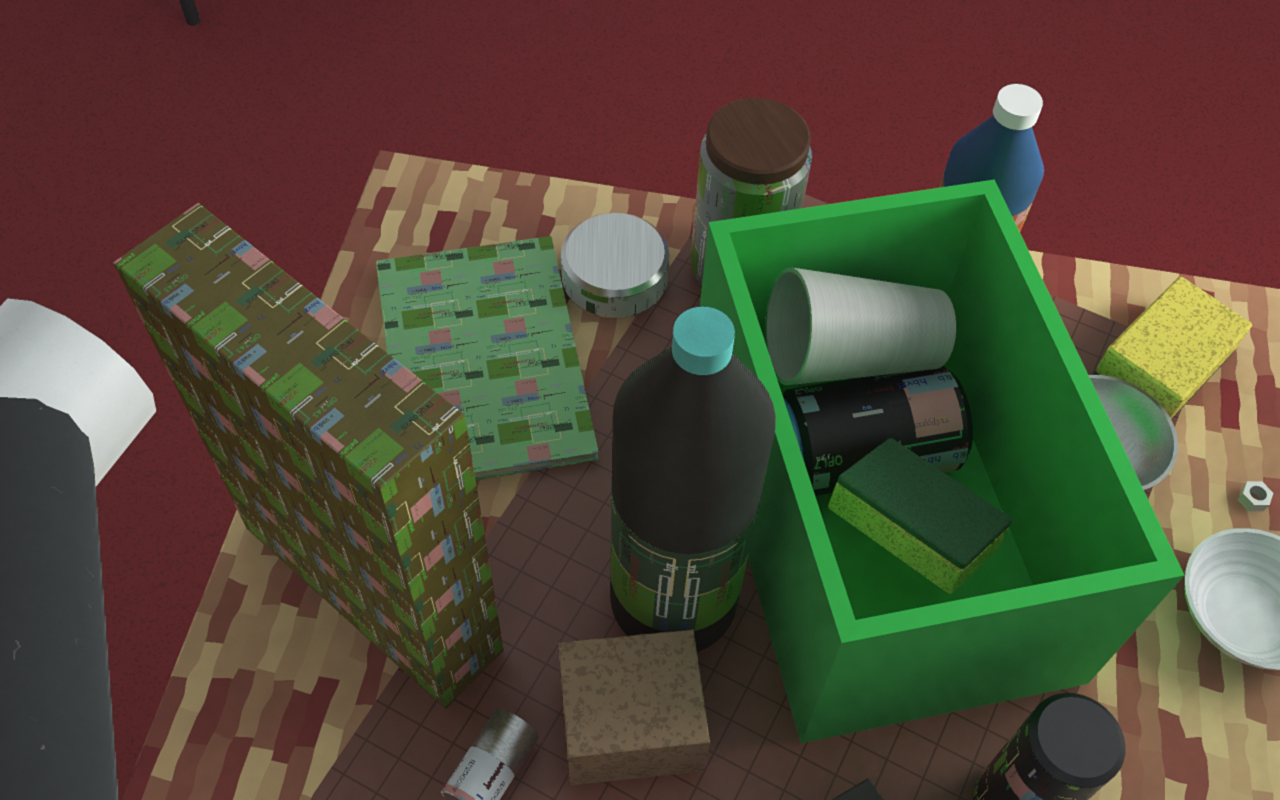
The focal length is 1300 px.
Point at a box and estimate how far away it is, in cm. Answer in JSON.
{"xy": [325, 448], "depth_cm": 61.4}
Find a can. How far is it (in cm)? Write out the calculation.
Pixel: (614, 265)
Edge pixels: (561, 265), (668, 265)
Size in pixels = 668 - 561 = 107 px
True size ≈ 8.3 cm
Distance from the camera = focal length * true size / size in pixels = 1300 * 8.3 / 107 = 100.8 cm
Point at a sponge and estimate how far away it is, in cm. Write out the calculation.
Pixel: (919, 514)
Edge pixels: (853, 465), (985, 559)
Size in pixels = sqrt((985 - 853)^2 + (559 - 465)^2) = 162 px
True size ≈ 10.1 cm
Distance from the camera = focal length * true size / size in pixels = 1300 * 10.1 / 162 = 81.0 cm
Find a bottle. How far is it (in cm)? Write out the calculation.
Pixel: (687, 482)
Edge pixels: (612, 459), (761, 491)
Size in pixels = sqrt((761 - 612)^2 + (491 - 459)^2) = 152 px
True size ≈ 8.3 cm
Distance from the camera = focal length * true size / size in pixels = 1300 * 8.3 / 152 = 71.0 cm
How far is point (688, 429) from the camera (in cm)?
65.7
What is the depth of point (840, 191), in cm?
236.1
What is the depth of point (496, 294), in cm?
101.6
